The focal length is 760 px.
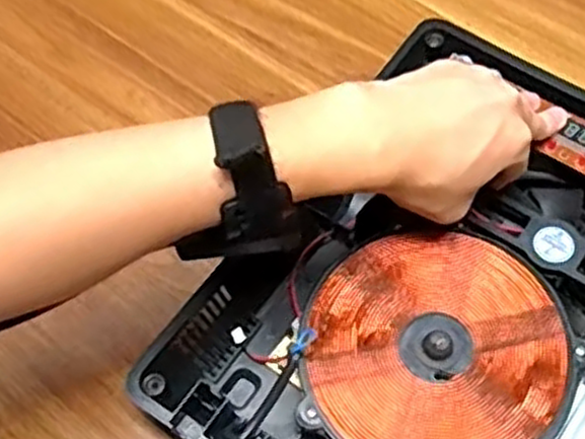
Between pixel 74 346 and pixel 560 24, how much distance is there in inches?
18.16

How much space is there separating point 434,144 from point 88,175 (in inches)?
6.81

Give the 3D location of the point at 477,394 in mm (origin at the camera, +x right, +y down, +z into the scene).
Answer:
(105, 100, 423)

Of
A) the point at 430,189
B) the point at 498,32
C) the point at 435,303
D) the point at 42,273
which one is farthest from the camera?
the point at 498,32

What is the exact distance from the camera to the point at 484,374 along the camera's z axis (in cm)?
42.9

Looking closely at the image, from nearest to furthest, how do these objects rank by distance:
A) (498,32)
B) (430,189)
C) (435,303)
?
(430,189) < (435,303) < (498,32)

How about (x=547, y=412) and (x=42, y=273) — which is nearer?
(x=42, y=273)

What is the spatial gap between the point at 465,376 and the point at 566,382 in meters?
0.06

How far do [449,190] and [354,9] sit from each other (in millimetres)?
283

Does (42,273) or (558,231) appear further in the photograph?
(558,231)

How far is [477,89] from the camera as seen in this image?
1.366 ft

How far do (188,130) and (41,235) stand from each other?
82 mm

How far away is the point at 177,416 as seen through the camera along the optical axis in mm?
430

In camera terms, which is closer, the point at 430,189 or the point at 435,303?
the point at 430,189

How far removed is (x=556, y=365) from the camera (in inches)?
16.81

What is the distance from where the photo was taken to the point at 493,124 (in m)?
0.41

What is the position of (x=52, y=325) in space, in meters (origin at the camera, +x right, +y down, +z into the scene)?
(-0.164, 0.073, 0.526)

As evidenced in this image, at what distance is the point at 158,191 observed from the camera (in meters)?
0.35

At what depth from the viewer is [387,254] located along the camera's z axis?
18.44 inches

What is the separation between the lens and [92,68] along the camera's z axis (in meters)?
0.64

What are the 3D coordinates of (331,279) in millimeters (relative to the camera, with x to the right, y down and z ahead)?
(24, 37, 465)

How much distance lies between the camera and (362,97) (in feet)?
1.27

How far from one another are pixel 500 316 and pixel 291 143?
6.84 inches
